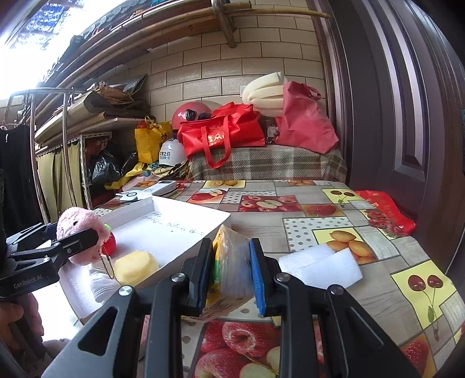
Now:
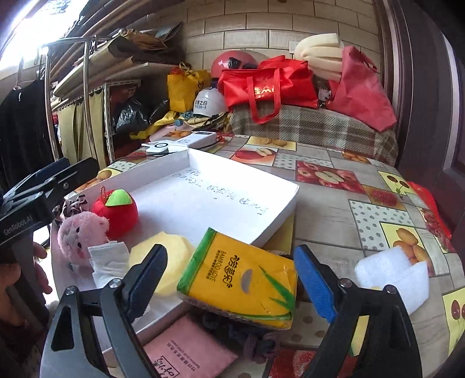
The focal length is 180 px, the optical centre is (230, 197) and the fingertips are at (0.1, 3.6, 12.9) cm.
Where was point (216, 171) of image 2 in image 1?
[172, 211]
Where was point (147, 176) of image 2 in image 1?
[122, 219]
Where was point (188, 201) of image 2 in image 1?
[152, 235]
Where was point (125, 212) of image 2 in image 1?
[107, 241]
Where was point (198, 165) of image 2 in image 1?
[159, 208]
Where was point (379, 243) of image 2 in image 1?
[309, 245]
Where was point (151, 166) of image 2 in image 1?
[123, 211]
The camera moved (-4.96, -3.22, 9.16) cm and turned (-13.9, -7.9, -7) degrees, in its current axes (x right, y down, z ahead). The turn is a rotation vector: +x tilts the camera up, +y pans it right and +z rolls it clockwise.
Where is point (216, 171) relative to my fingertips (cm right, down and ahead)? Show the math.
In image 1: (172, 211)
Lens distortion: too large to triangulate
Estimated depth ≈ 33.3 cm
Right of the camera = (x - centre x) · depth / focal length = (216 - 230) · 33.3 / 180 = -2.6 cm
Down from the camera = (y - centre y) · depth / focal length = (171 - 197) · 33.3 / 180 = -4.8 cm
Offset = (right, down, depth) - fingertips = (-2.6, -4.8, 33.3) - (0.1, 3.6, 12.9) = (-2.7, -8.4, 20.4) cm
Between the fingers? no
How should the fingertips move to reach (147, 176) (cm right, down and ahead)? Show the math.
In image 1: (122, 219)
Lens distortion: too large to triangulate
Estimated depth ≈ 31.7 cm
Right of the camera ≈ -15.9 cm
Down from the camera ≈ -3.9 cm
Offset = (right, down, depth) - fingertips = (-15.9, -3.9, 31.7) - (0.1, 3.6, 12.9) = (-16.0, -7.5, 18.8) cm
Between the fingers? no
